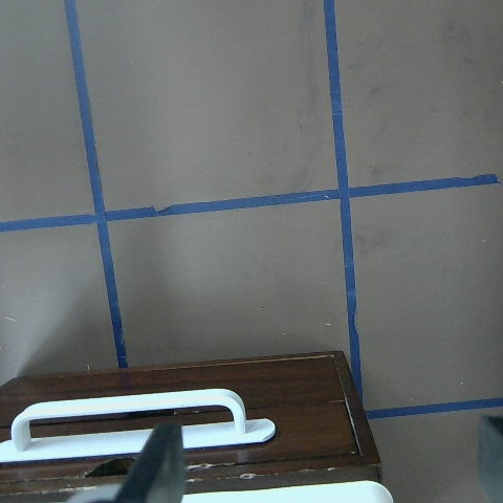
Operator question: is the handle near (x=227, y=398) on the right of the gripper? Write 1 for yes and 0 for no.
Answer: 0
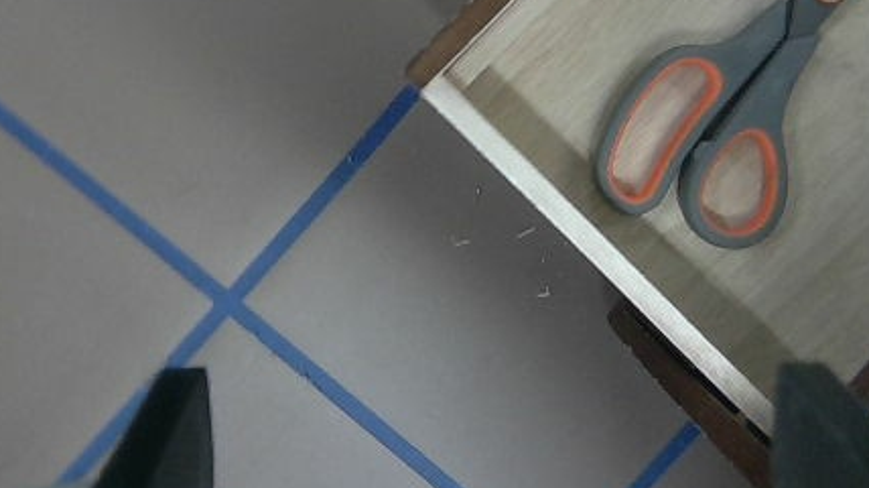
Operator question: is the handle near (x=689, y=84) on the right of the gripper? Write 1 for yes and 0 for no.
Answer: 1
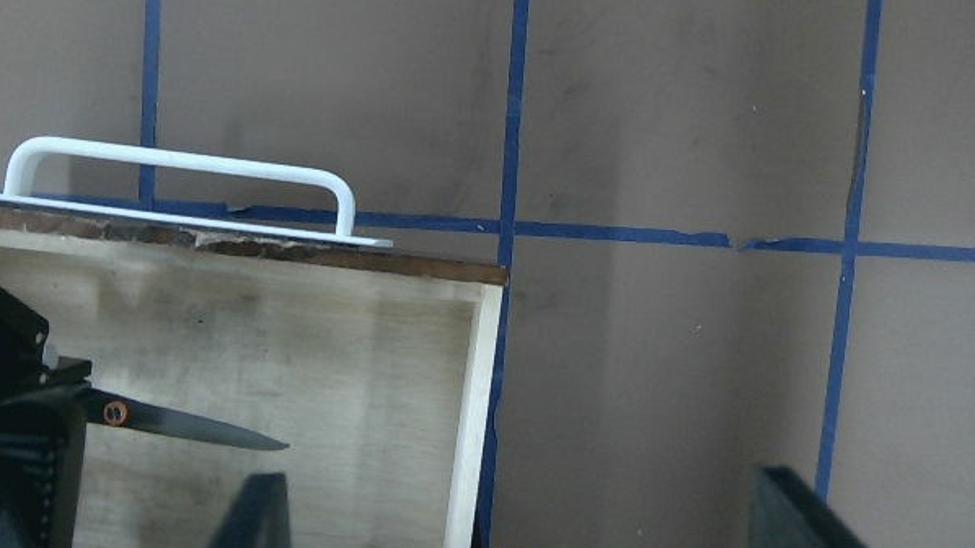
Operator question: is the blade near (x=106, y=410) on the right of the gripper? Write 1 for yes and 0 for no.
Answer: 0
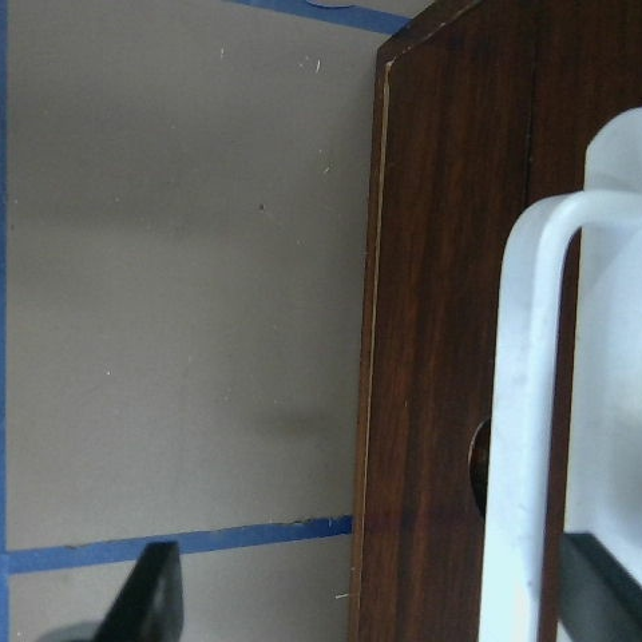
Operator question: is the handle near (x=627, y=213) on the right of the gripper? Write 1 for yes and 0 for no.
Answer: 1
